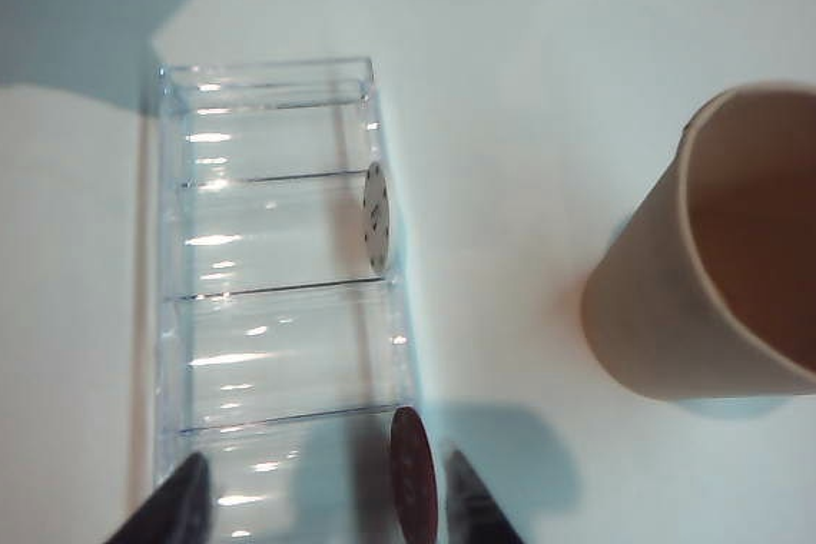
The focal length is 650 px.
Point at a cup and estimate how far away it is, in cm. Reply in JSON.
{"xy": [713, 294], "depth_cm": 13.5}
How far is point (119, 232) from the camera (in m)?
0.23
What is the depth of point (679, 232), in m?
0.14
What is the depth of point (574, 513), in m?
0.20
